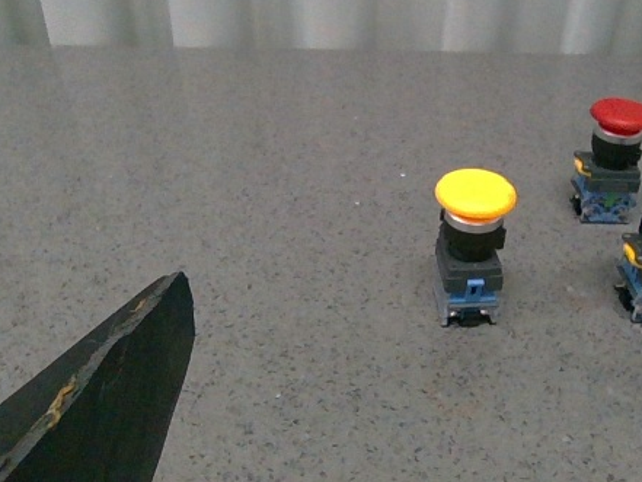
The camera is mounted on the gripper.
[request] Which way should a wrist camera swing, left or right, to re-center its view from the yellow button at pixel (470,192) to the red-capped button at pixel (625,118)?
[reply] right
[request] Once the picture is rotated 180 degrees, which would have the smaller top-origin y pixel value, the yellow button at pixel (470,192) or the red-capped button at pixel (625,118)?
[reply] the yellow button
[request] In a coordinate system for this image where y increases upward, would the yellow button at pixel (470,192) get a higher y value than the red-capped button at pixel (625,118)?
[reply] no
[request] From the camera's view, which side of the red-capped button at pixel (625,118) faces away from the yellow button at pixel (470,192), right or left, so a sideways reach there won't hit the yellow button at pixel (470,192)?
[reply] right
